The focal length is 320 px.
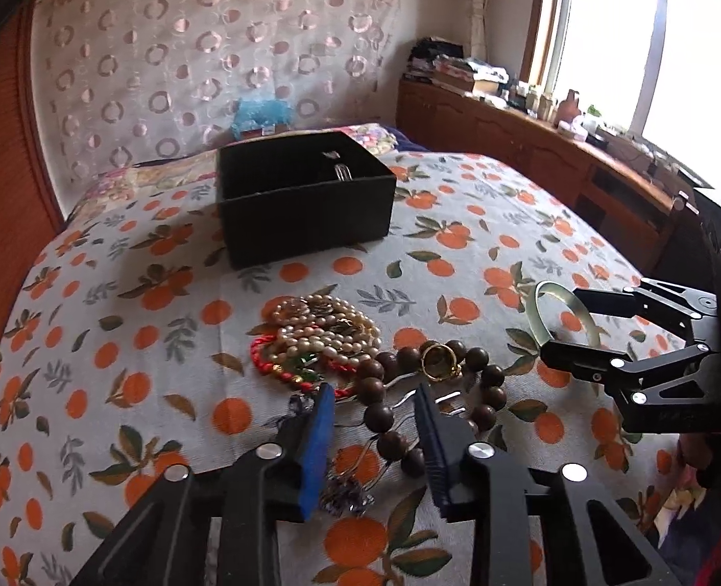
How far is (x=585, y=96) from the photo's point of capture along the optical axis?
105.1cm

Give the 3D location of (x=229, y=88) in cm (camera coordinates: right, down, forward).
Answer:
(-82.0, -127.9, 152.3)

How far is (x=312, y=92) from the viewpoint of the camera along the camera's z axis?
1.74 m

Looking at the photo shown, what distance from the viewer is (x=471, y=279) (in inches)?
9.03

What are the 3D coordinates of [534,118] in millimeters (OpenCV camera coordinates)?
(888, -934, 1273)

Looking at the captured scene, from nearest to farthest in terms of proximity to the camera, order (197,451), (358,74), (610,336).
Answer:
(197,451)
(610,336)
(358,74)

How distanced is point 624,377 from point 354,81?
7.291 feet

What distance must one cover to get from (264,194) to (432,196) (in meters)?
0.20

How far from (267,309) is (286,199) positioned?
0.07 m

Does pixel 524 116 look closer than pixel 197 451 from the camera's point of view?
No

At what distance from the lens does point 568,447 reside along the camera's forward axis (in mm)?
134

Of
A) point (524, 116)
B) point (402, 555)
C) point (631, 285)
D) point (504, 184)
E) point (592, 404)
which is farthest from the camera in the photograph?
point (524, 116)

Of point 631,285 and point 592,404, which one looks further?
point 631,285

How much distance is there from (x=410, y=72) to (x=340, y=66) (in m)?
0.52

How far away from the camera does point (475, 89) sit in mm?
1405

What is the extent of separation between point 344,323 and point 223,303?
8.4 centimetres

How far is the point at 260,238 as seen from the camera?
20.9cm

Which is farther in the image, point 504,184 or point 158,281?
point 504,184

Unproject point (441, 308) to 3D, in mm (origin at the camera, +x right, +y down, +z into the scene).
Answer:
(54, 10, 205)

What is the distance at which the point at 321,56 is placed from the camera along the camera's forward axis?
5.211 feet

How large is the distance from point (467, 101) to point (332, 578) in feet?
6.23

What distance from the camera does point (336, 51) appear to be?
62.29 inches

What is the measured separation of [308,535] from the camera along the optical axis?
0.342ft
